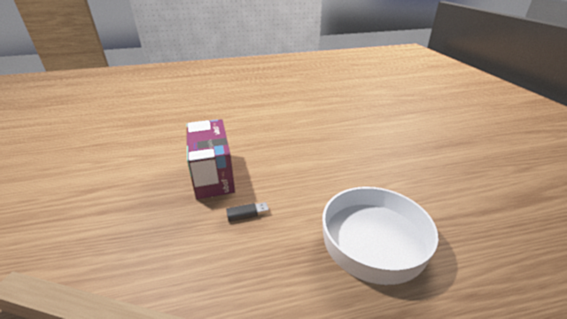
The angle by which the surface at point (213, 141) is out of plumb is 90 degrees.
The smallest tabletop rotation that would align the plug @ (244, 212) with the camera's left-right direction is 16 degrees.
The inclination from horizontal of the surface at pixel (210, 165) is 90 degrees.
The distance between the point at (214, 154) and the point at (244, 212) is 6.6 cm.
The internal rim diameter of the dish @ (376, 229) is 9.6 cm.
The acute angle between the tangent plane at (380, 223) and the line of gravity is 90 degrees.
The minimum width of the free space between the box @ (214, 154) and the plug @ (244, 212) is 3.0 cm.
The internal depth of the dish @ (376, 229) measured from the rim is 2.1 cm.
